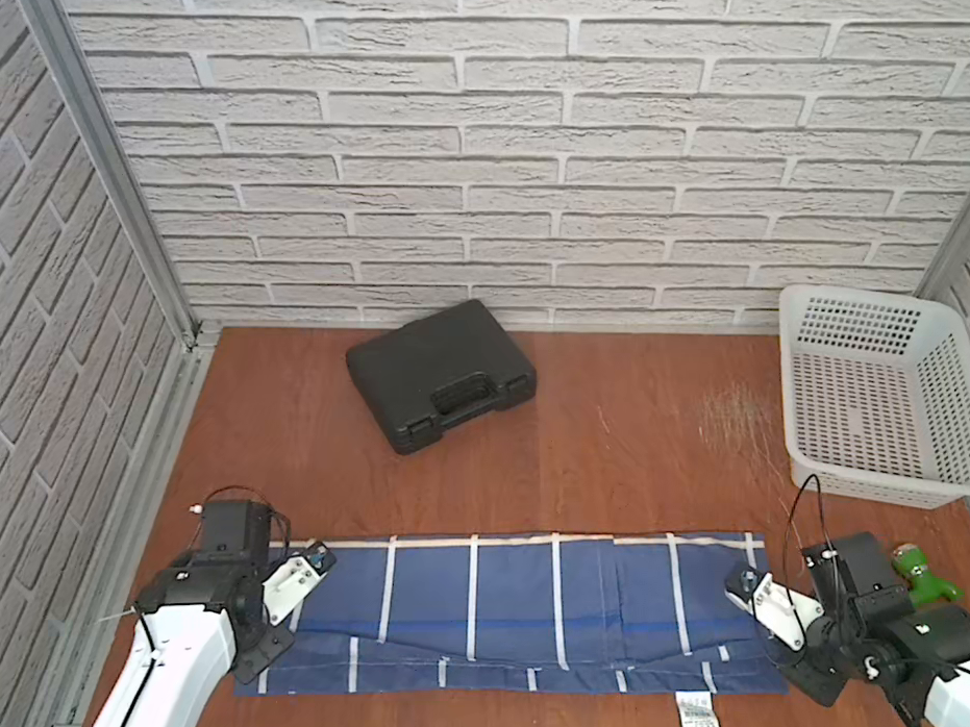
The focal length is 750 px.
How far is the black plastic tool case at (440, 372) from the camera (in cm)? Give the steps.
Endpoints: (366, 406), (515, 339)
Physical size ≈ 24.8 cm
Size in pixels = √((515 − 366)² + (406 − 339)²) = 163 px
Distance from the camera = focal length × physical size / size in pixels = 750 × 24.8 / 163 = 114.1 cm
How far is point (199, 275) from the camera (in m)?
1.189
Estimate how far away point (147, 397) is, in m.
1.169
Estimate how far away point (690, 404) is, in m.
1.139
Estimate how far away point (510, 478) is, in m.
1.053
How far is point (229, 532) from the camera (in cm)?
67.5
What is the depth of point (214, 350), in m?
1.207
